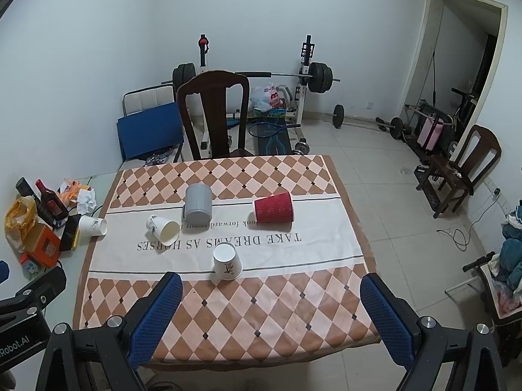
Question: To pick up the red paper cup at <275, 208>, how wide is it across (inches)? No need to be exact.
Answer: I'd estimate 4 inches.

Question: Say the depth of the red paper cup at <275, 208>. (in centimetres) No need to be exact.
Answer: Around 57 centimetres.

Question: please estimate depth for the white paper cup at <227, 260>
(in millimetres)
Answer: Roughly 452 millimetres from the viewpoint.

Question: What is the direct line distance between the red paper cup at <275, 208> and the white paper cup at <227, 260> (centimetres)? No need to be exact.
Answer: Around 19 centimetres.

